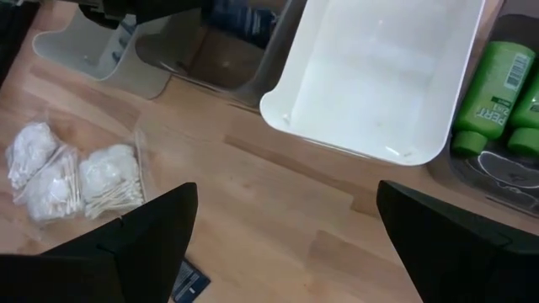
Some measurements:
Query: What's the left/right, up/down, in/out move that gets the jaws onto the white tray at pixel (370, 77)?
Result: Right by 3.8 inches, up by 1.0 inches, forward by 7.8 inches
Query: What's the left/right, up/down, in/out move that gets the jaws onto the green bottles?
Result: Right by 7.1 inches, up by 1.1 inches, forward by 5.4 inches
Query: Along the approach direction, how far is the packets past the fingertips?
Result: 8.3 inches
Query: Which way to the packets from the tool tip, left or right?
Result: Left
